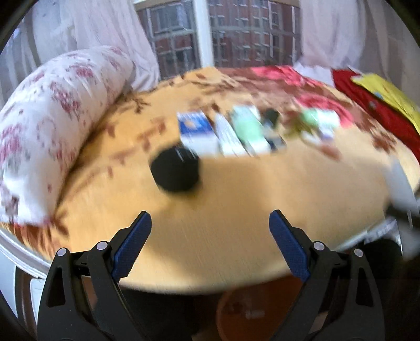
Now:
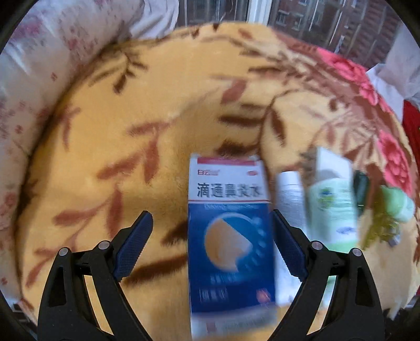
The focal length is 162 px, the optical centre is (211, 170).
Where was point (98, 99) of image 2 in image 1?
[128, 117]
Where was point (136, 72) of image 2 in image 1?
[145, 106]
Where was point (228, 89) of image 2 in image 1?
[192, 103]
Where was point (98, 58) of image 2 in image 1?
[116, 103]
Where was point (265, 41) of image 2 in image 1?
[212, 77]
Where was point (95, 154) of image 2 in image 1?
[133, 133]
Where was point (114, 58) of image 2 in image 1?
[127, 102]
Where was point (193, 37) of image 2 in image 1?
[171, 85]
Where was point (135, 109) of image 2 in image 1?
[150, 117]
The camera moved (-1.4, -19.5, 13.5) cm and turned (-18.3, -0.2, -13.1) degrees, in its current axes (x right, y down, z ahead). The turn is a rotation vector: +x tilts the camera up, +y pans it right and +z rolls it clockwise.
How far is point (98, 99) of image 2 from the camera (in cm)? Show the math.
Same point in image 1: (128, 117)
Lens distortion: too large to triangulate
Depth by eye ≈ 16.2 cm
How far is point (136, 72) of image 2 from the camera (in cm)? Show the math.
Same point in image 1: (145, 106)
Lens distortion: too large to triangulate
Depth by eye ≈ 20.4 cm
